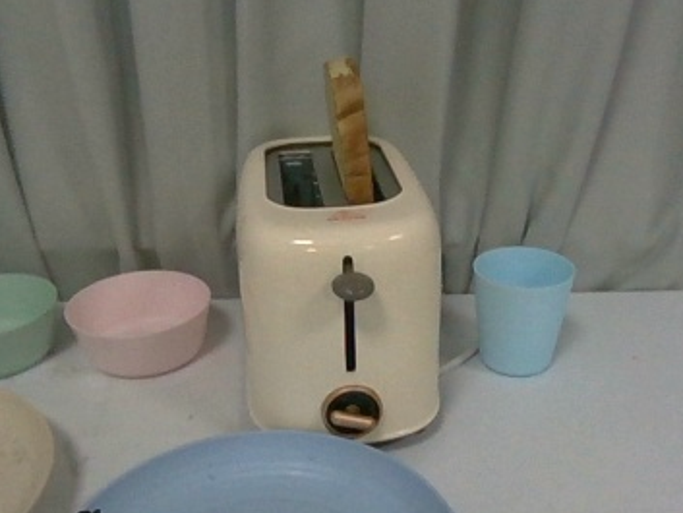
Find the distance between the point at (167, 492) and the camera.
Roughly 46.1 centimeters.

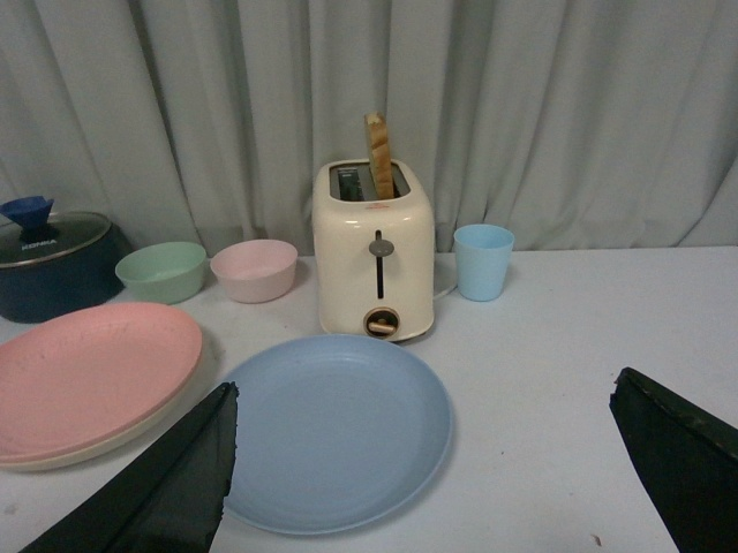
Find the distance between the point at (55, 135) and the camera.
Roughly 61.1 centimeters.

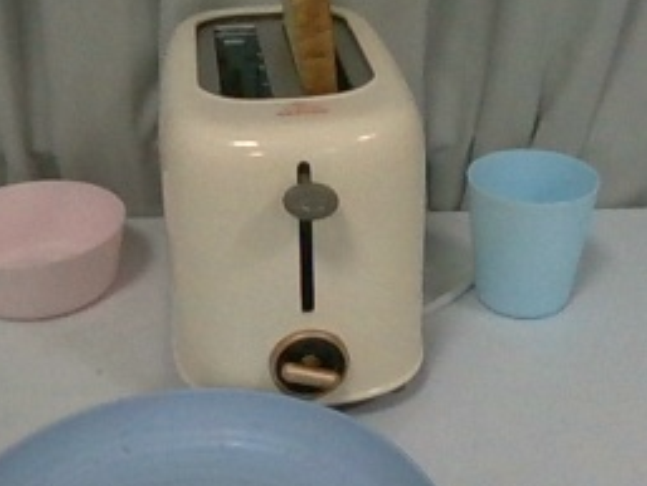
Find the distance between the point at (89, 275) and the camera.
Roughly 60.9 centimeters.

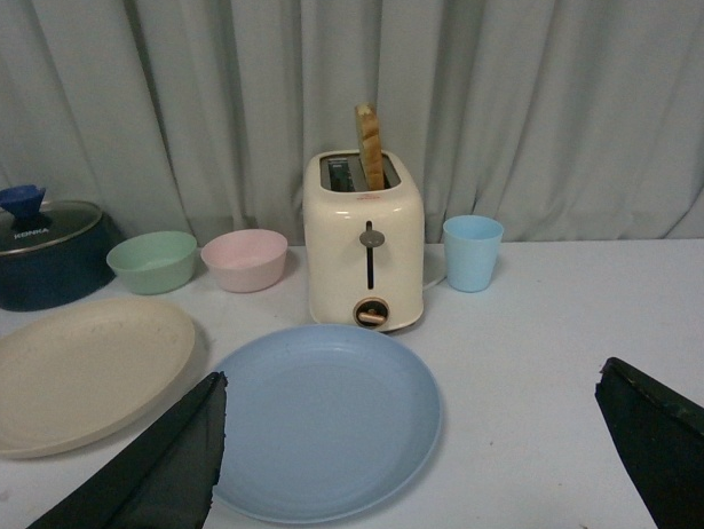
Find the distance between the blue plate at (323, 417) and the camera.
Roughly 42.0 centimeters.

